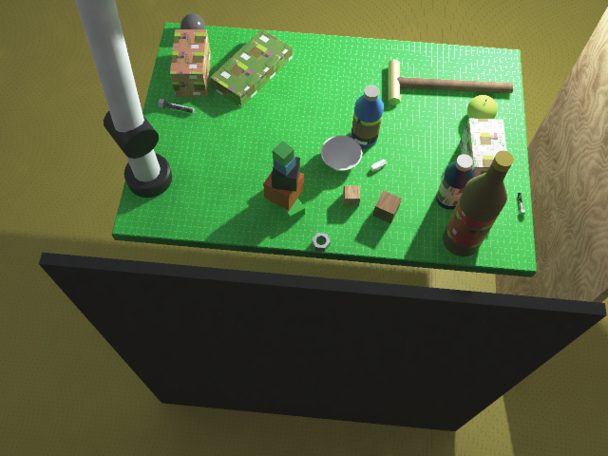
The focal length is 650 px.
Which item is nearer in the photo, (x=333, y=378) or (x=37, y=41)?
(x=333, y=378)

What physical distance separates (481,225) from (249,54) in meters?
0.664

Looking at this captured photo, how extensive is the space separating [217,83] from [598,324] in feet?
4.697

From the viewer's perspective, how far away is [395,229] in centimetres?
131.7

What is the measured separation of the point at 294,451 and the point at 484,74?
1.160 m

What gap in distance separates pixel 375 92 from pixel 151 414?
3.924ft

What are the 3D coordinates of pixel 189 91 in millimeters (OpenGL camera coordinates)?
(-256, 305, -1445)

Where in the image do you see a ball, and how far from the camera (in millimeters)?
(192, 22), 1492 millimeters

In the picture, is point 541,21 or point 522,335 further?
point 541,21

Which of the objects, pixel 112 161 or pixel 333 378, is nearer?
pixel 333 378

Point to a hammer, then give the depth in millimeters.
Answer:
[438, 85], 1458 millimeters

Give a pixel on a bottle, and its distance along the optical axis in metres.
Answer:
(368, 118), 1.307 metres

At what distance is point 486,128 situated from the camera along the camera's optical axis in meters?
1.330

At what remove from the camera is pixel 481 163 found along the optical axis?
1.291m

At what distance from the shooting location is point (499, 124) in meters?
1.334

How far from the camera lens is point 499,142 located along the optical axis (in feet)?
4.315

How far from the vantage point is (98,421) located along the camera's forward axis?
74.93 inches

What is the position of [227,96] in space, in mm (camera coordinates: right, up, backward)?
(-172, 296, -1452)

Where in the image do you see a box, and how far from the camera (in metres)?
(251, 67), 1.453 metres

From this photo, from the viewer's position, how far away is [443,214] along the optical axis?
1334 mm

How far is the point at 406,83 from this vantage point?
1459mm
